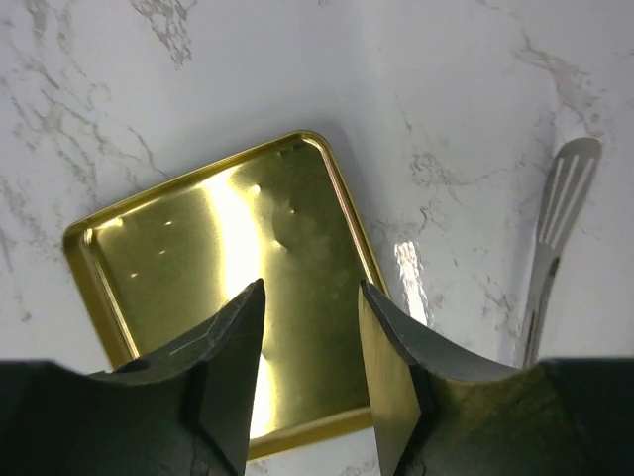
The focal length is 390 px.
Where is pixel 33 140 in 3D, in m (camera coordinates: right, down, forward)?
(-0.177, -0.062, 0.241)

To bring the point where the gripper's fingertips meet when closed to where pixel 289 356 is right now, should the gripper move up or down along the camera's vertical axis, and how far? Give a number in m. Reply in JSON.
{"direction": "down", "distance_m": 0.053}

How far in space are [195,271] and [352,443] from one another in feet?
0.485

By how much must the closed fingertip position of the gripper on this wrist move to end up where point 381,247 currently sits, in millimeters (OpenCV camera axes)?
(41, -16, 77)

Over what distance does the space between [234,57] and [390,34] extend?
0.088 meters

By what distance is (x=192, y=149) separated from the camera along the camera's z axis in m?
0.230

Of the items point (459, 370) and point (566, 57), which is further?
point (566, 57)

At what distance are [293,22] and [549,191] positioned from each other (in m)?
0.169

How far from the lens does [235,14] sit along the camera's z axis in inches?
8.51

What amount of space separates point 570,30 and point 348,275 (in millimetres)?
174

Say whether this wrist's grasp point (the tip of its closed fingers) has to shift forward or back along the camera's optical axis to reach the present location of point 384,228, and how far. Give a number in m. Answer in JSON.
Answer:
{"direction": "forward", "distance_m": 0.075}

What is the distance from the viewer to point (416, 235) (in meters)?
0.223

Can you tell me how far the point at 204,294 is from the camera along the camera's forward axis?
24.1 centimetres

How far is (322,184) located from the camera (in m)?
0.223

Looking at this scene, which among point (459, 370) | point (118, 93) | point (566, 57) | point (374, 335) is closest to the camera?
point (459, 370)

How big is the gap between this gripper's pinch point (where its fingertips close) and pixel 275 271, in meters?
0.088

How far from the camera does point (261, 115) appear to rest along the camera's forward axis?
0.730ft

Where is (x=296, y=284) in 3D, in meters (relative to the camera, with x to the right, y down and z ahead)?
(-0.011, 0.027, 0.234)

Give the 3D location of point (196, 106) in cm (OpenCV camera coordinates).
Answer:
(-6.9, -7.7, 22.6)

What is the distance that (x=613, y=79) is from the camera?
0.656ft

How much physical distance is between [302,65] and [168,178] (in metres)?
0.103

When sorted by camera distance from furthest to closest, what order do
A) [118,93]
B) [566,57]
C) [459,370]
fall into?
[118,93], [566,57], [459,370]

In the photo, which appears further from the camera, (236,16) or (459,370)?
(236,16)

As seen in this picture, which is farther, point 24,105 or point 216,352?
point 24,105

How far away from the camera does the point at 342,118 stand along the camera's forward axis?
0.714ft

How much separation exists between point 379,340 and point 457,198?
143mm

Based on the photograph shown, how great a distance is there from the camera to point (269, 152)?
0.223 meters
